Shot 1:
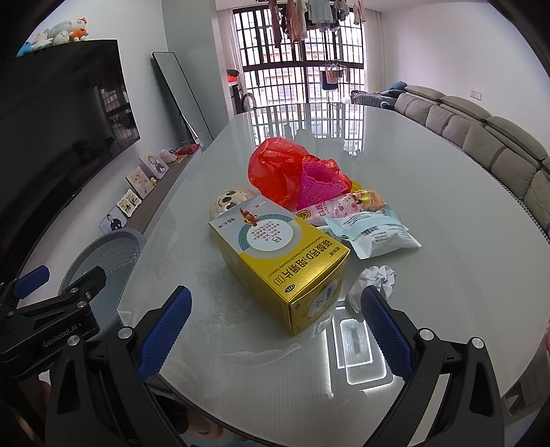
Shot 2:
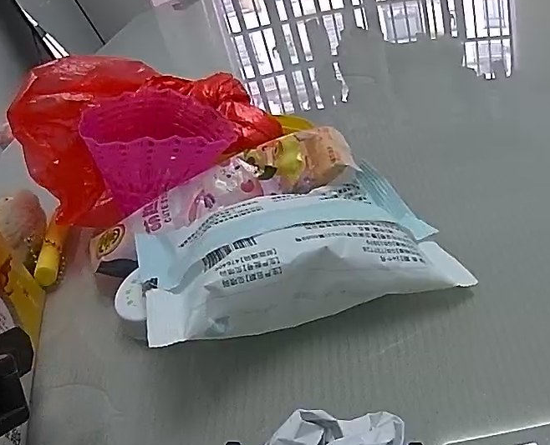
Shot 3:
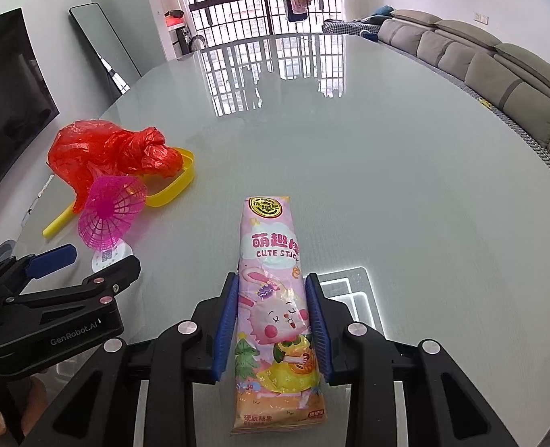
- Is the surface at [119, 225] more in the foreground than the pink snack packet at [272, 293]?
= No
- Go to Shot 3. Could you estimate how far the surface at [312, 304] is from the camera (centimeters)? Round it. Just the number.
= 10
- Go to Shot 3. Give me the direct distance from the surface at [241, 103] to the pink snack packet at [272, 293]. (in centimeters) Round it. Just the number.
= 31
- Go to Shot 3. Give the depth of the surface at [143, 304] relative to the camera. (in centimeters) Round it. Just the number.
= 15
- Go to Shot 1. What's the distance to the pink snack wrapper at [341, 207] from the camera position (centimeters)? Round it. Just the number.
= 25
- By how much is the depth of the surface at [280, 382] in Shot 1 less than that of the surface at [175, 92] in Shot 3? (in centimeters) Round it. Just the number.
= 30
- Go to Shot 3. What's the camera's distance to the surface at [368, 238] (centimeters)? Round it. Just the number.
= 16
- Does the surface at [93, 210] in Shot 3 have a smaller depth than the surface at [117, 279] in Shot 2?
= Yes
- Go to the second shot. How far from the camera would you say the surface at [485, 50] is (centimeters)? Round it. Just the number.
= 36
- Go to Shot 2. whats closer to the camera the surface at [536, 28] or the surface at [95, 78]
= surface at [95, 78]
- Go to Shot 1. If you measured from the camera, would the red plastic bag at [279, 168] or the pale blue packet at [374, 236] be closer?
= pale blue packet
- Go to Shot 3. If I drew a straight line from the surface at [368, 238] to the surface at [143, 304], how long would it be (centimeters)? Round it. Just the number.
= 17
